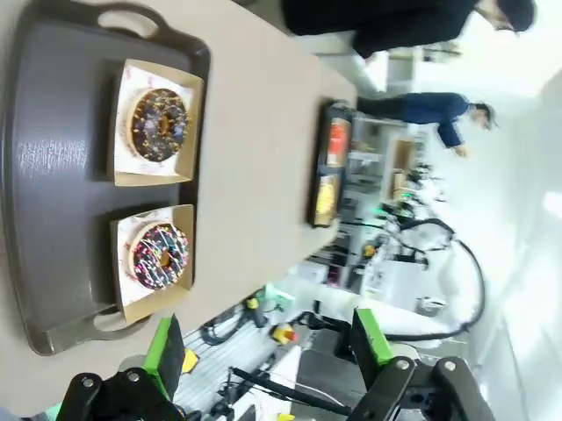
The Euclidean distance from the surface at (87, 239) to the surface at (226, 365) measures 79.3cm.
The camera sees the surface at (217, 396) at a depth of 94.0cm.
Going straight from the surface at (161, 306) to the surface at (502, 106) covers 464.8cm.
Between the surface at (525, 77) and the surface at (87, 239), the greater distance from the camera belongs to the surface at (525, 77).
